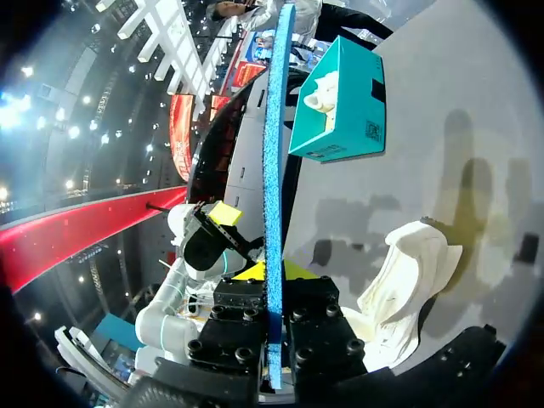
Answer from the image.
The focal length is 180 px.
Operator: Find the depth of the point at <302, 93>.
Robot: 25.7 inches
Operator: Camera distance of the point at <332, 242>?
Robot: 20.2 inches
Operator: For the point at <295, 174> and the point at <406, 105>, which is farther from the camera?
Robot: The point at <295, 174>
